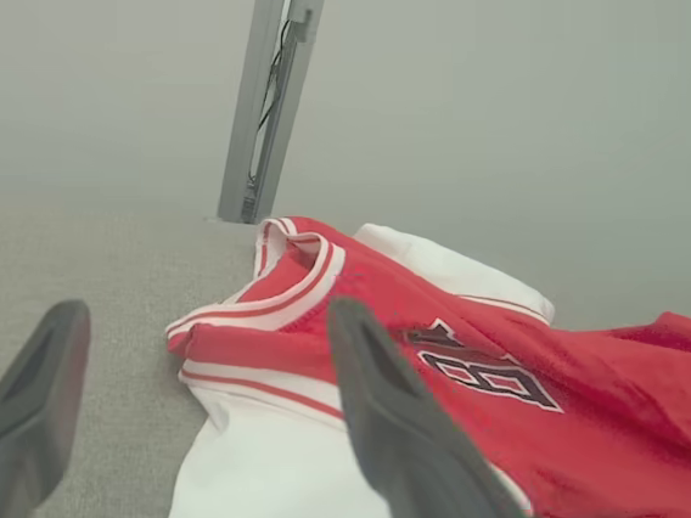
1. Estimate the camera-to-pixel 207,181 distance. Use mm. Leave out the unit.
734
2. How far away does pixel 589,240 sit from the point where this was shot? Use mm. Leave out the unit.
904
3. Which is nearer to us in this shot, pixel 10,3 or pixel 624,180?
pixel 10,3
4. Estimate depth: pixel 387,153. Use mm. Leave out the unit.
782
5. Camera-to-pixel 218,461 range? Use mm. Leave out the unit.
228
